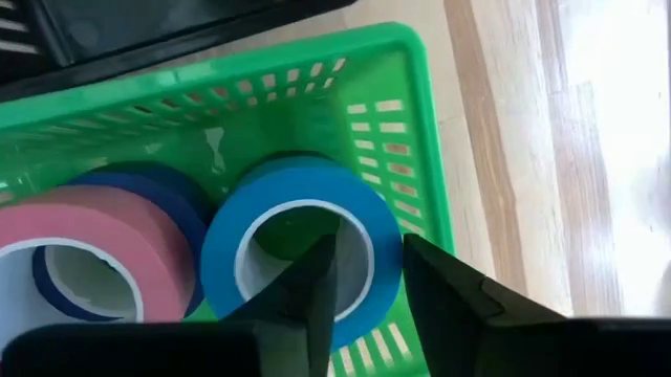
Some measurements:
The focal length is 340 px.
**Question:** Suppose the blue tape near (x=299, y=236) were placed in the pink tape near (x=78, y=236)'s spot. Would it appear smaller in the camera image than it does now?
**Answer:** No.

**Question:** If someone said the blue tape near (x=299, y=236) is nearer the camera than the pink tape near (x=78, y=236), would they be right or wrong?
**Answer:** Wrong.

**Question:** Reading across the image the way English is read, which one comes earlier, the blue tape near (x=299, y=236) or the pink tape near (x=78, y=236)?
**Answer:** The pink tape.

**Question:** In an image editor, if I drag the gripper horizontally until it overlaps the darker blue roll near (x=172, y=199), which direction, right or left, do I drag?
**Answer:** Left.

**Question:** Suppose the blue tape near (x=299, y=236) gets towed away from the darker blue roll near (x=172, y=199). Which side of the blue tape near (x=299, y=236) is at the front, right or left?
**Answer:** Right.

